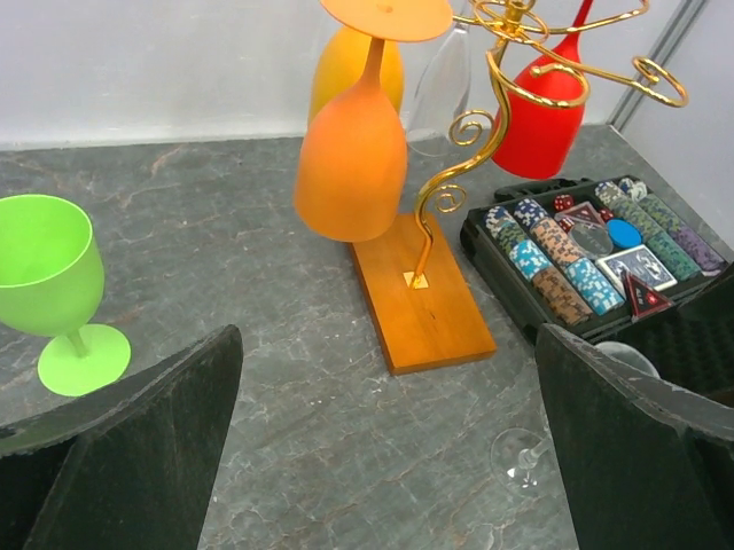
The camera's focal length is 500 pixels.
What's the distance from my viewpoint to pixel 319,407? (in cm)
Pixel 319,407 sits about 47.7 centimetres away.

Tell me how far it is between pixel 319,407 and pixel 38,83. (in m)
Estimated: 0.505 metres.

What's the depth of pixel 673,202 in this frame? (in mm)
Depth: 808 millimetres.

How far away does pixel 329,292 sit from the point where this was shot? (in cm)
It's about 56.5 centimetres away.

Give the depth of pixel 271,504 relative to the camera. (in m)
Looks like 0.416 metres.

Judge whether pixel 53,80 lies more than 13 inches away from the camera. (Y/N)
Y

